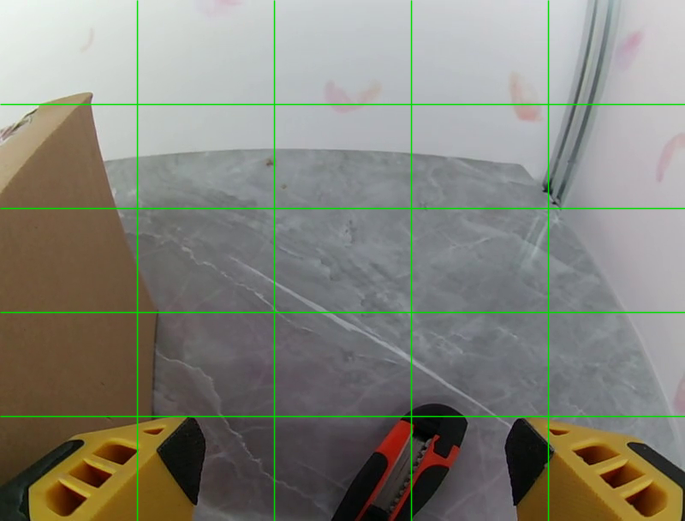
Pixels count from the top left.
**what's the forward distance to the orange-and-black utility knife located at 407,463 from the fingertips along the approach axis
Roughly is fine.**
4 cm

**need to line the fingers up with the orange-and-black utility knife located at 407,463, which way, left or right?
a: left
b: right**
b

